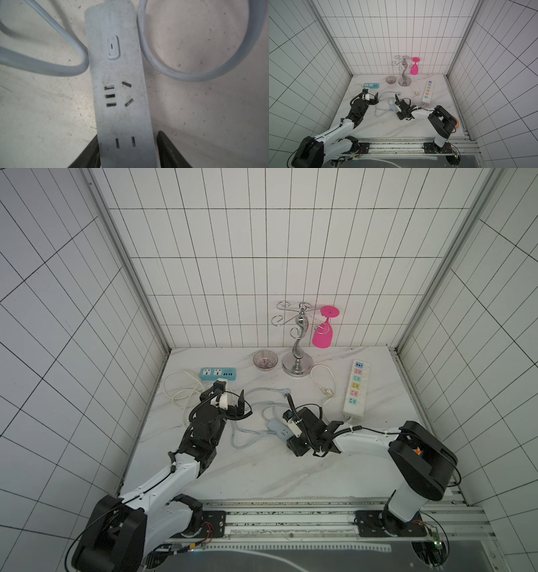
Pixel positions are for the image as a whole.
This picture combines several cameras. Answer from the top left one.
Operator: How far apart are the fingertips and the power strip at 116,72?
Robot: Around 6 centimeters
